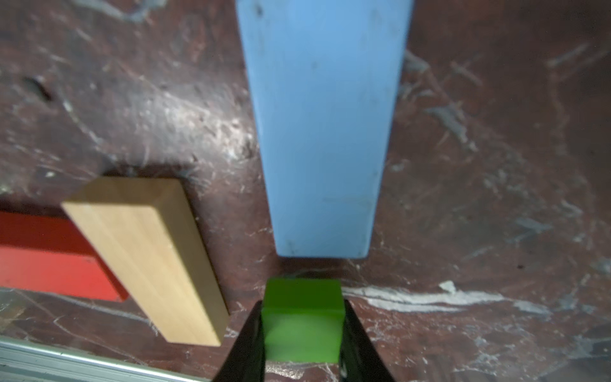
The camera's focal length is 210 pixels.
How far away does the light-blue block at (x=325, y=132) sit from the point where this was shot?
Approximately 5 cm

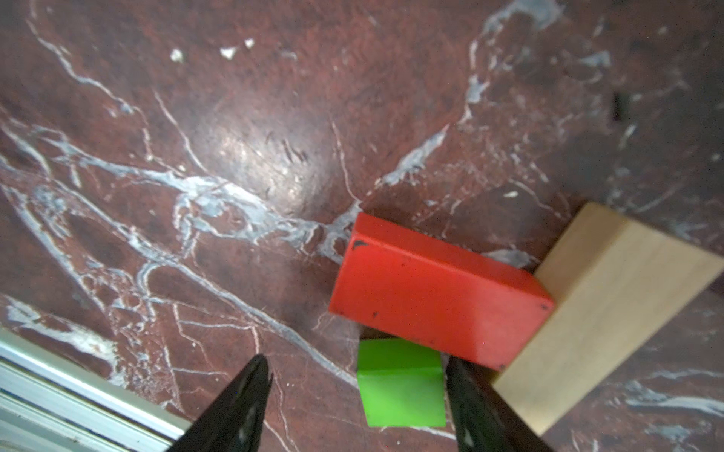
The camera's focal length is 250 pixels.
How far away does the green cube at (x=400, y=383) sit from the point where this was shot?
Approximately 9 cm

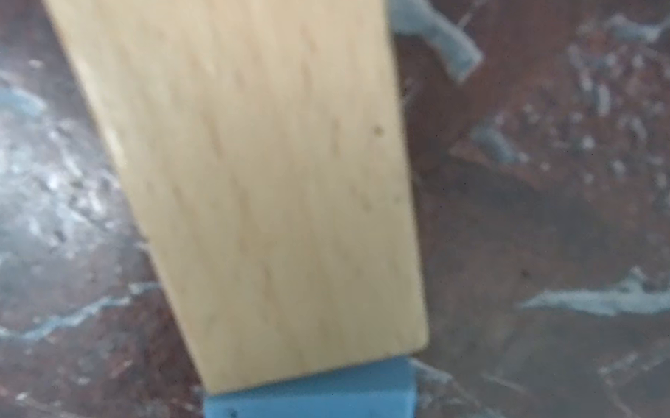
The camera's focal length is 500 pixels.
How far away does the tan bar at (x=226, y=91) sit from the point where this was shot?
Approximately 5 cm

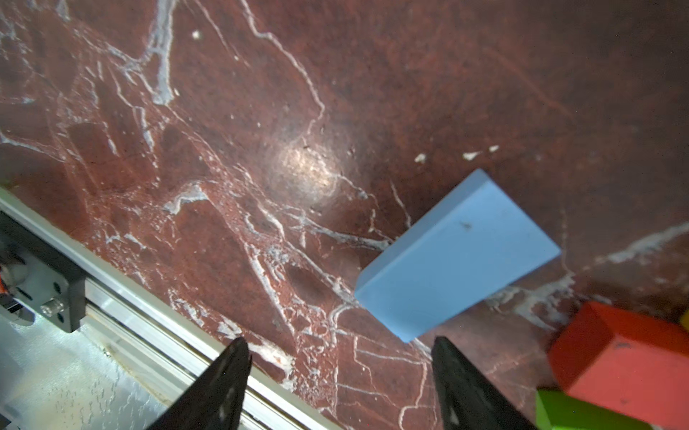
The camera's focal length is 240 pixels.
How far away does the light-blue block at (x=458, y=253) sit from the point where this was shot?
Approximately 8 cm

